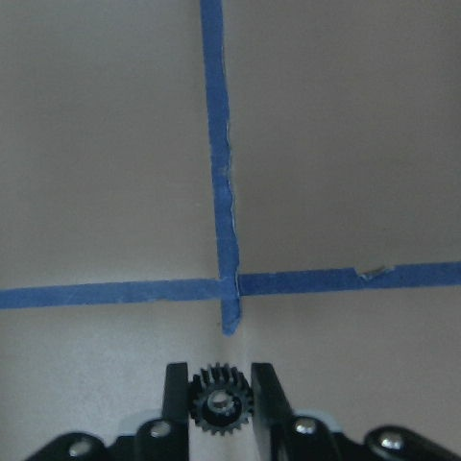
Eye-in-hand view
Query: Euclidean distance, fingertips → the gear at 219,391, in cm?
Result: The gap between the jaw tips and the gear at 219,391 is about 0.4 cm.
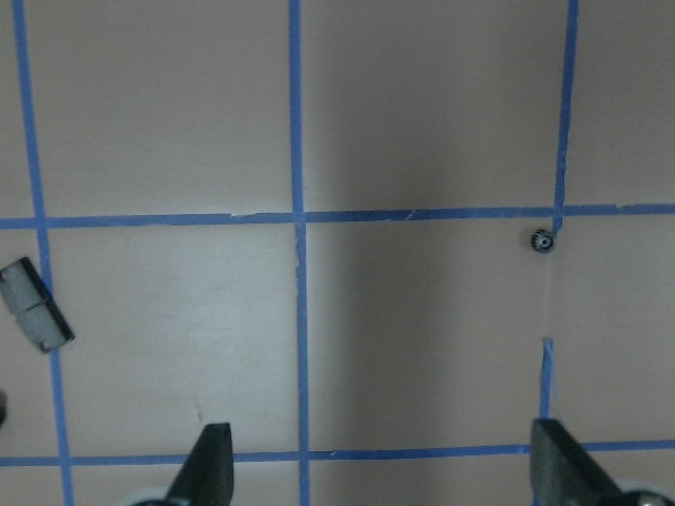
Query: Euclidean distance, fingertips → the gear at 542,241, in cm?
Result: The gap between the jaw tips and the gear at 542,241 is about 35.2 cm.
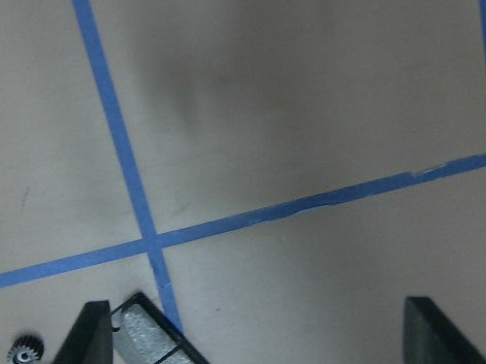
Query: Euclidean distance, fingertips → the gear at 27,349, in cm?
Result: The gap between the jaw tips and the gear at 27,349 is about 23.1 cm.
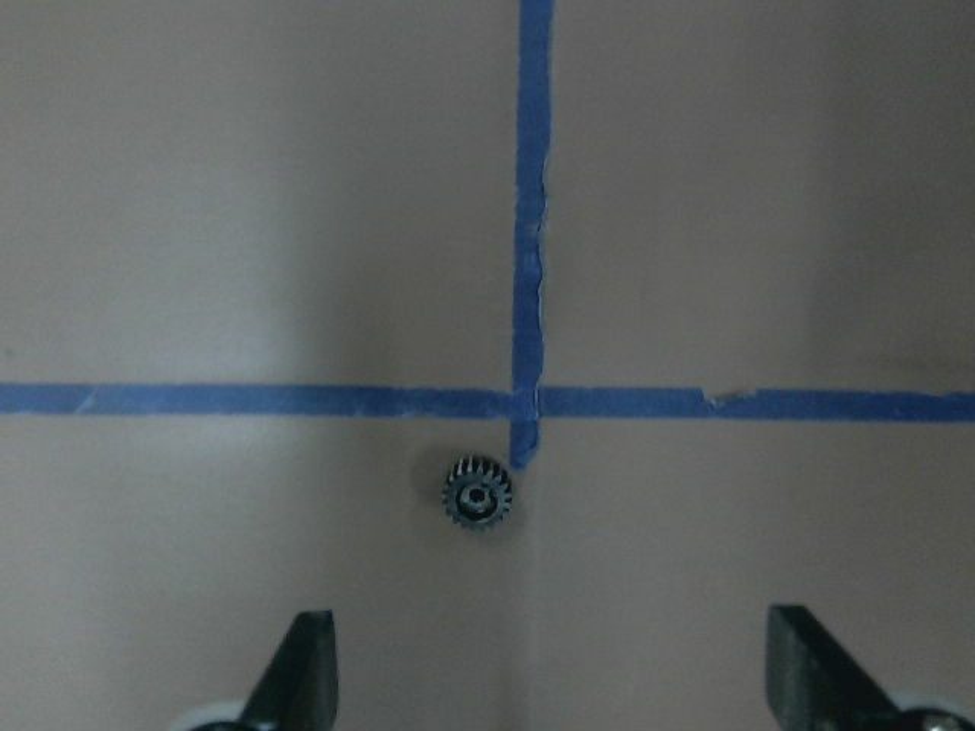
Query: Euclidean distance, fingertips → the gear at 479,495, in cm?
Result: The gap between the jaw tips and the gear at 479,495 is about 6.6 cm.
